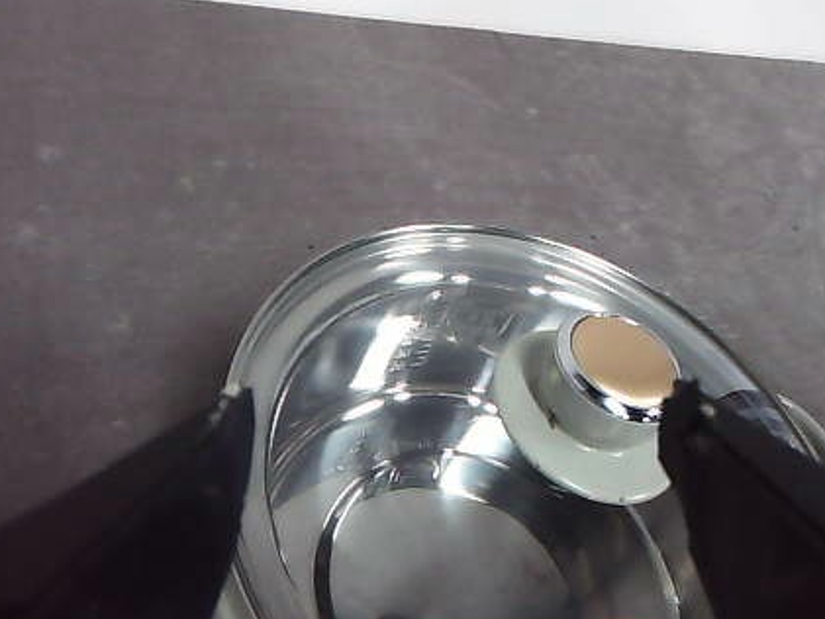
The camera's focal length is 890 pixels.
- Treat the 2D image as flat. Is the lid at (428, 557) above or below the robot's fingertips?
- below
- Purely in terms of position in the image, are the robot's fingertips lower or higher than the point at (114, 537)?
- higher
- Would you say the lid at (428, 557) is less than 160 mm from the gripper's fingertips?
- no
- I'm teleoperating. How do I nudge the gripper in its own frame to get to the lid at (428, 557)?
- 16 mm to the left, then 219 mm down, then 226 mm forward
